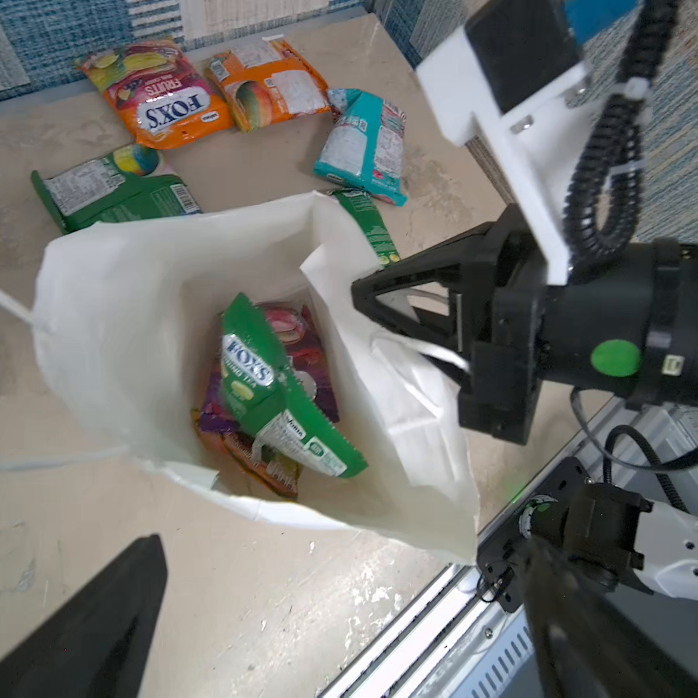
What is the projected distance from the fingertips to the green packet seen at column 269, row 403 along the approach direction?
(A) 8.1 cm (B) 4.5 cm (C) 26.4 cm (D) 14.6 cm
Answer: (D) 14.6 cm
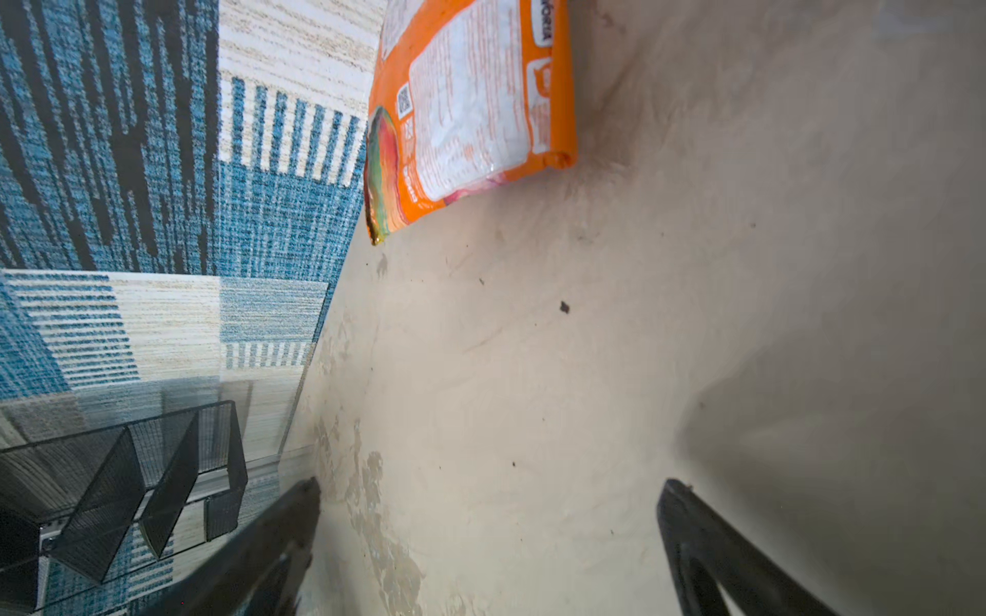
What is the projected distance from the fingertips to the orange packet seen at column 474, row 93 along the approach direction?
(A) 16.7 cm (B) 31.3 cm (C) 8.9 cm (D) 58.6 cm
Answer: (C) 8.9 cm
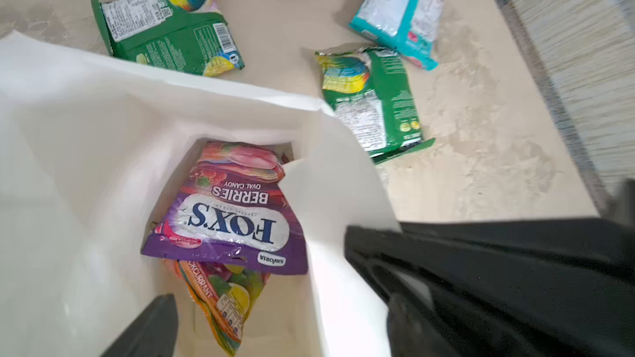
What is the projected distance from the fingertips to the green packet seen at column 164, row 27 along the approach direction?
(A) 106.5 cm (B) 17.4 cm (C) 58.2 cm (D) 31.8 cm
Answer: (D) 31.8 cm
